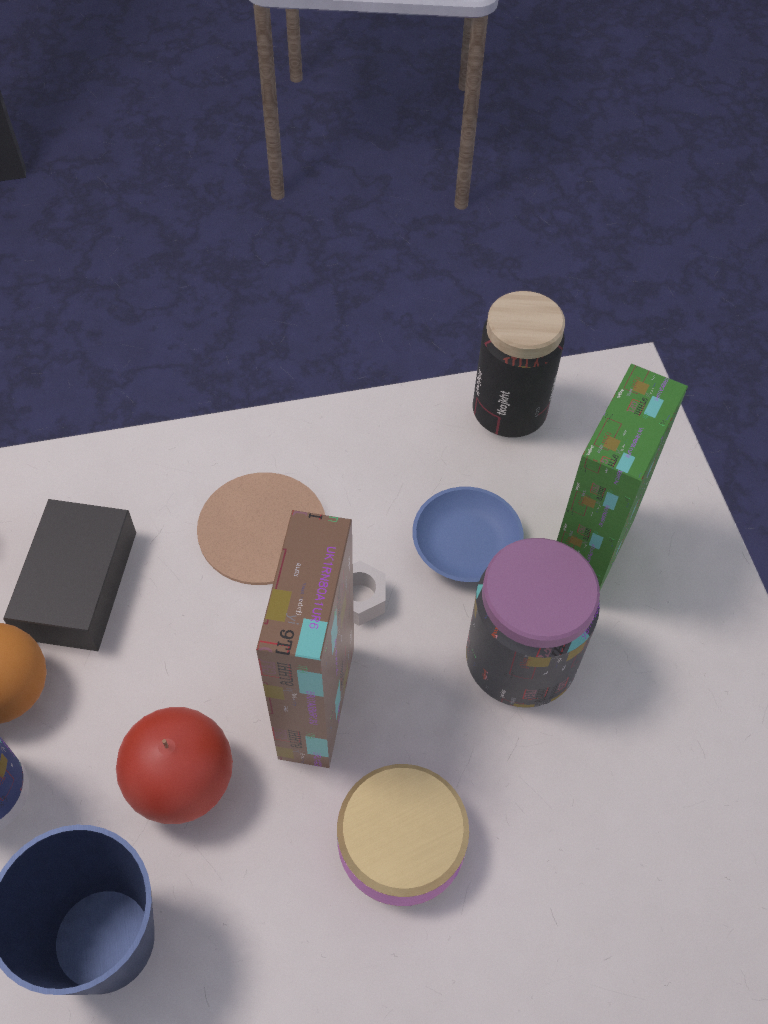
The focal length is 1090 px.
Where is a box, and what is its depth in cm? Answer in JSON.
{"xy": [619, 466], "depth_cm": 67.5}
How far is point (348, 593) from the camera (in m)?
0.69
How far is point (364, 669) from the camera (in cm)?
78.7
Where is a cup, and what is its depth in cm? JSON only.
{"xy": [75, 913], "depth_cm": 69.1}
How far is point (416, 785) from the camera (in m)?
0.71
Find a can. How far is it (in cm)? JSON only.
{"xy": [402, 834], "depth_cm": 69.0}
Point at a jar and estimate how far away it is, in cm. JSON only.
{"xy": [518, 363], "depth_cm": 81.6}
